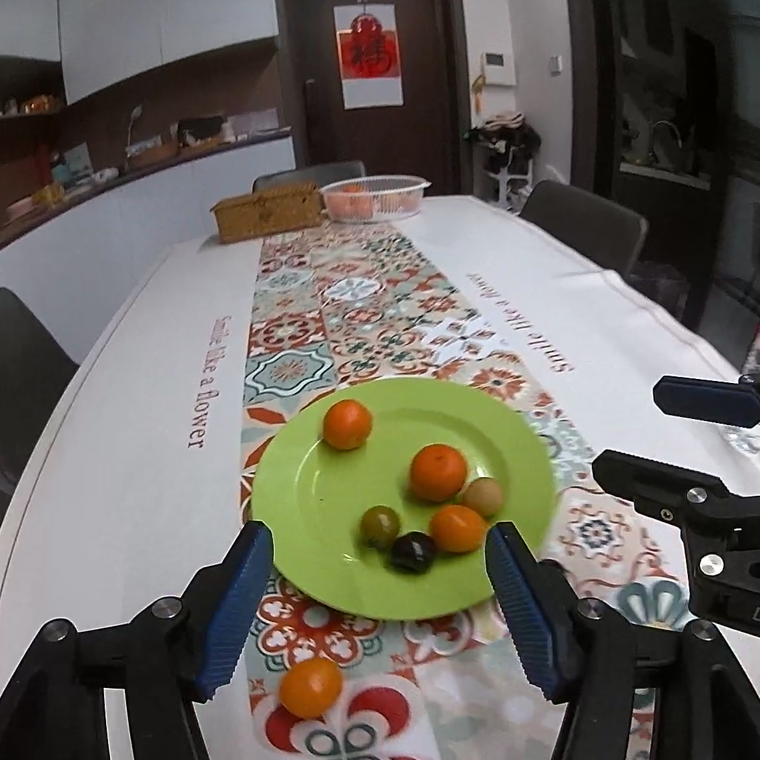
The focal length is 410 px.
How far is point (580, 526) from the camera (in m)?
0.267
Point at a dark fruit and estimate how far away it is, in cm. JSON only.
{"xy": [411, 552], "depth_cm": 24.0}
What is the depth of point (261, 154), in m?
1.507
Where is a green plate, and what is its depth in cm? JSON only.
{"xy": [315, 492], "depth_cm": 30.6}
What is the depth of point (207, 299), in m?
0.634
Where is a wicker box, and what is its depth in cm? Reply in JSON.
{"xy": [277, 209], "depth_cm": 85.8}
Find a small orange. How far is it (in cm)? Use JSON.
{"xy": [348, 423], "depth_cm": 31.5}
